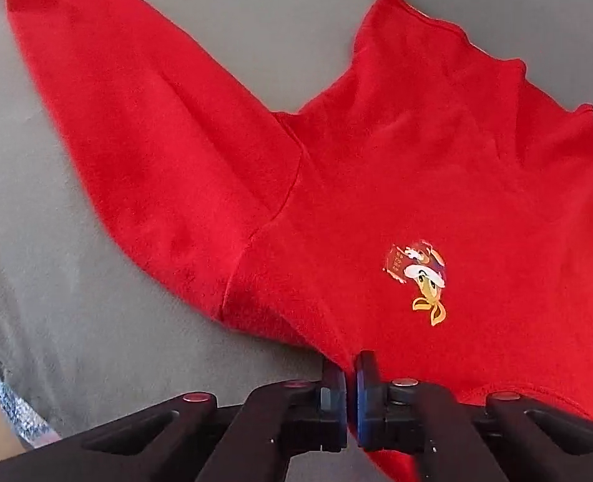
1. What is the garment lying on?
A grey surface
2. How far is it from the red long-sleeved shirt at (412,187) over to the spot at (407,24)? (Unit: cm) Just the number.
27.4
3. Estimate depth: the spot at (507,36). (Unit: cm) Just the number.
53.2
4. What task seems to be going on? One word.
Folding
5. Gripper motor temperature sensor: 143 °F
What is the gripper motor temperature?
The gripper motor temperature is 143 °F.
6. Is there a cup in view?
No, there is no cup in view.
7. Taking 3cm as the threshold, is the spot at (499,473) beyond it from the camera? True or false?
true
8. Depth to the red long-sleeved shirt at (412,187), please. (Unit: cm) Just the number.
28.8
